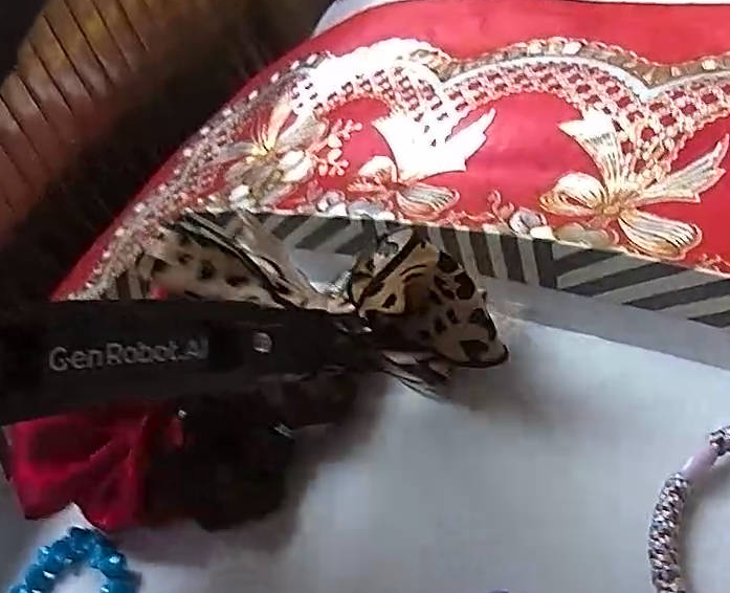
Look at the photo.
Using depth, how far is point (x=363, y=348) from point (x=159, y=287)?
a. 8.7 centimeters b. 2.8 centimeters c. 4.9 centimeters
a
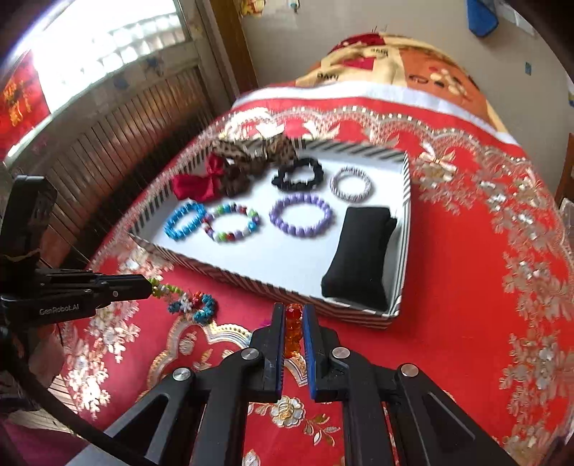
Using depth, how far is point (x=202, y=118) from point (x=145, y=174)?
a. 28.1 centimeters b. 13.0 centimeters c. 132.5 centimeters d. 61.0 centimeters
a
